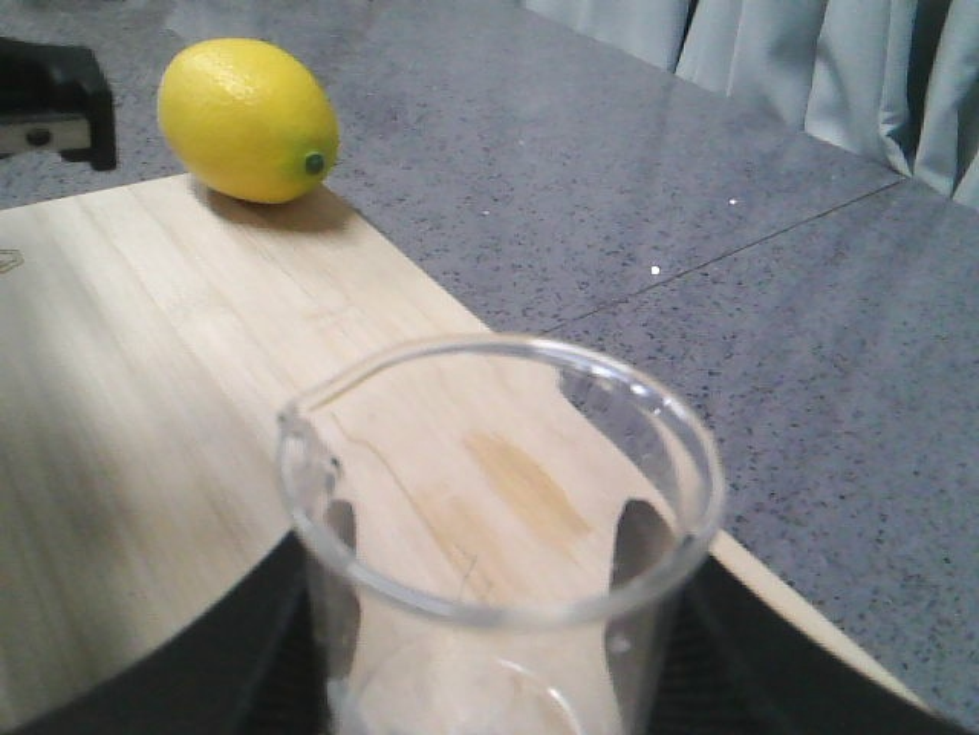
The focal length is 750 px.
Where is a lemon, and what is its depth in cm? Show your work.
Location: (247, 115)
Opposite edges: (174, 57), (320, 179)
Size in pixels = sqrt((320 - 174)^2 + (179 - 57)^2) = 190 px
Actual size ≈ 7.5 cm
Depth = focal length * actual size / size in pixels = 750 * 7.5 / 190 = 29.6 cm
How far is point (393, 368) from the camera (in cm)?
11.0
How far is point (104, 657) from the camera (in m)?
0.17
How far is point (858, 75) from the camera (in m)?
0.49
